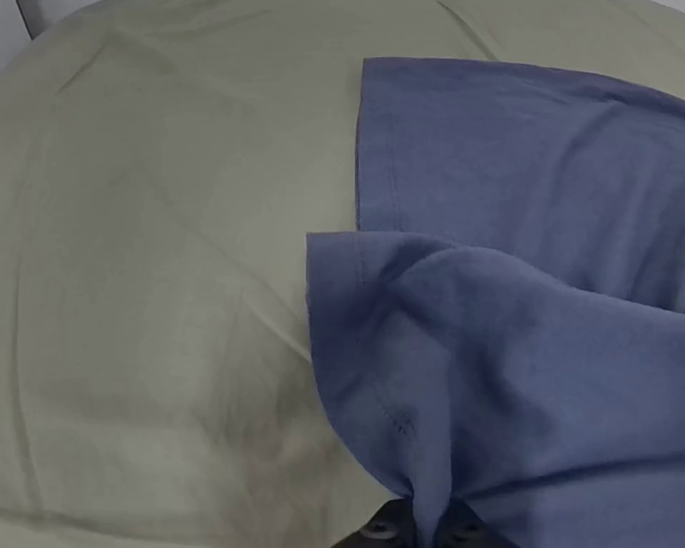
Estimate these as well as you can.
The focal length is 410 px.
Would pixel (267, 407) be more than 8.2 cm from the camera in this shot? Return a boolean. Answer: True
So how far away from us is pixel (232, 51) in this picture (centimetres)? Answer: Its depth is about 35.0 cm.
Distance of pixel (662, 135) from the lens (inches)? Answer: Roughly 8.9 in from the viewpoint.
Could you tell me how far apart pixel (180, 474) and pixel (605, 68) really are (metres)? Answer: My estimate is 0.460 m.
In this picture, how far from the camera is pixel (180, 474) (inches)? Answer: Maybe 5.6 in.
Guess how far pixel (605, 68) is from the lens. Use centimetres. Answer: Roughly 31.2 cm from the viewpoint.
